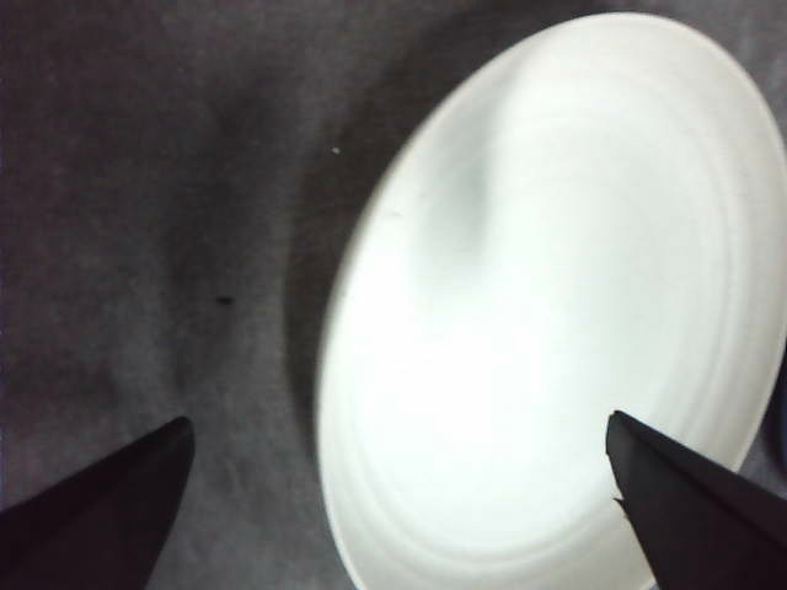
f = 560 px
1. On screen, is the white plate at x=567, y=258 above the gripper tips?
Yes.
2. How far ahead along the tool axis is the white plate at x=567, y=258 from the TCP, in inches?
3.3 in along the approach axis.
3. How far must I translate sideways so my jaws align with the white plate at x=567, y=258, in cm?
It's 5.7 cm to the right.
